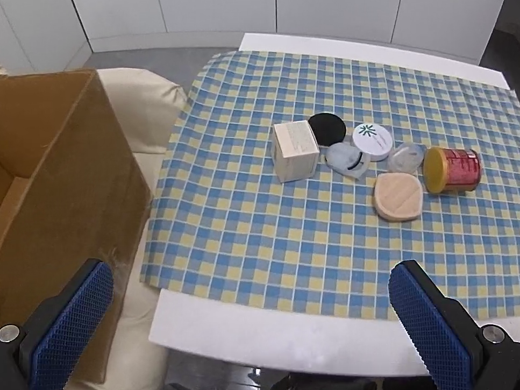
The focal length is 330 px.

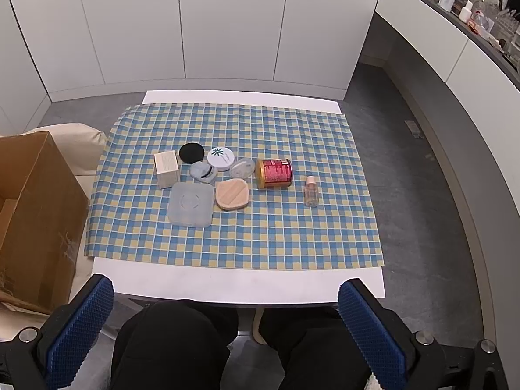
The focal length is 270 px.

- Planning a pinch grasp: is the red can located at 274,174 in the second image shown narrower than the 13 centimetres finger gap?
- Yes
